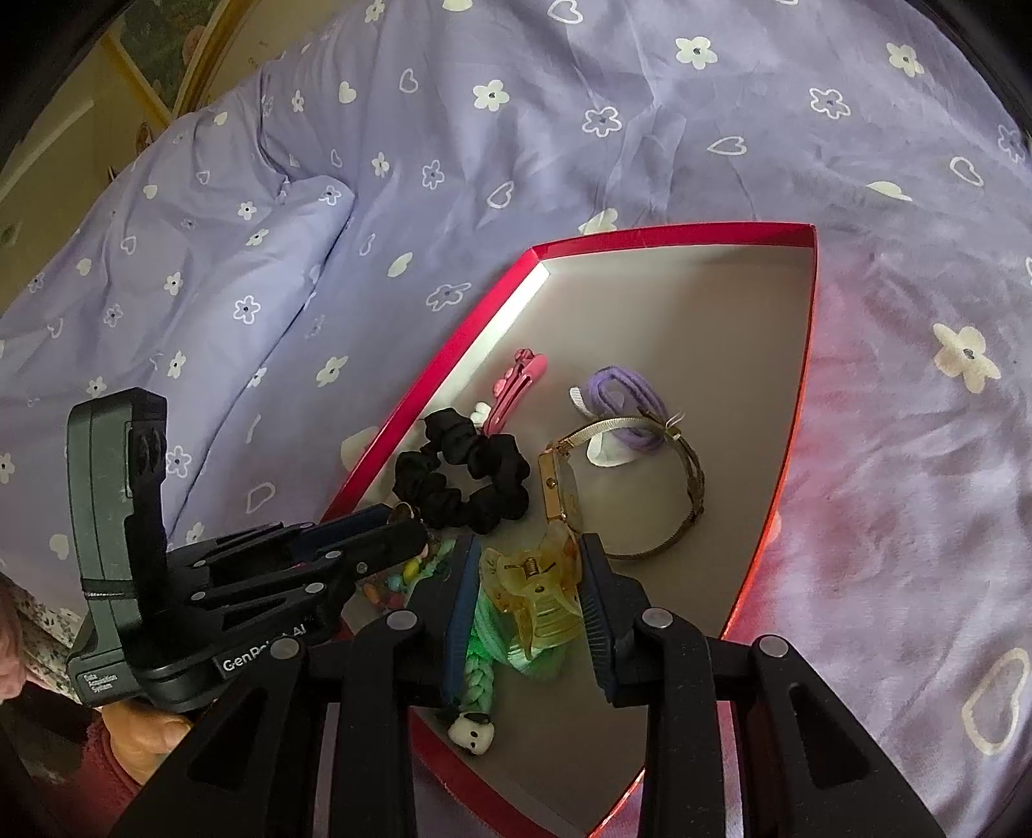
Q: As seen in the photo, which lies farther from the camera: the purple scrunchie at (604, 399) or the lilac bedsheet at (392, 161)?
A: lilac bedsheet
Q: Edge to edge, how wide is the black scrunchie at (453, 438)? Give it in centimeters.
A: 4.9
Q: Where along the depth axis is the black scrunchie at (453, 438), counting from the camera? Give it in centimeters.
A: 19.7
